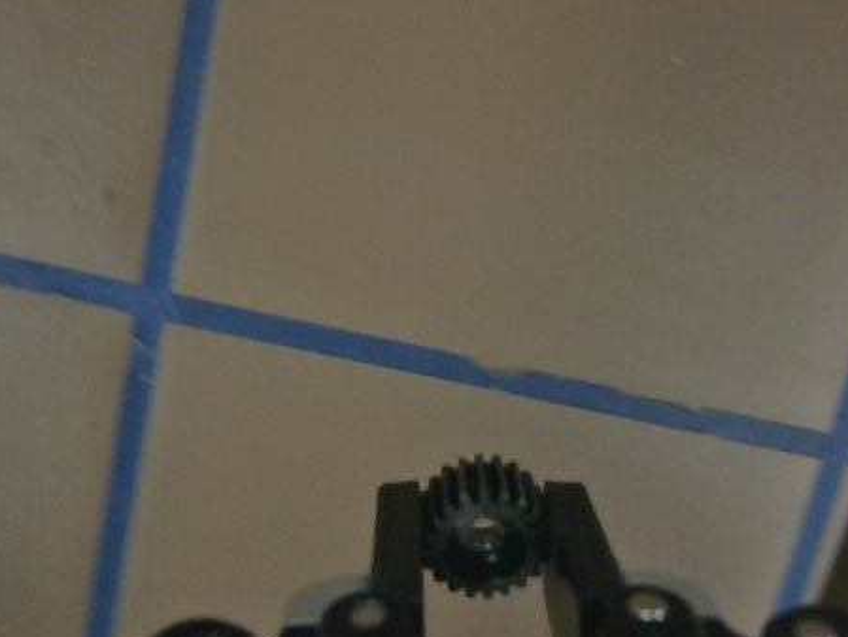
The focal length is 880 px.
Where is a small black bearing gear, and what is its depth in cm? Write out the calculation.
Pixel: (482, 507)
Edges: (481, 458), (485, 596)
Size in the image = √((485 − 481)² + (596 − 458)²) = 138 px
True size ≈ 2.4 cm
Distance = focal length × true size ÷ size in the image = 880 × 2.4 ÷ 138 = 15.3 cm
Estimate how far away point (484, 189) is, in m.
0.285
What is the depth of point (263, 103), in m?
0.276
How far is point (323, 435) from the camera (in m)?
0.299
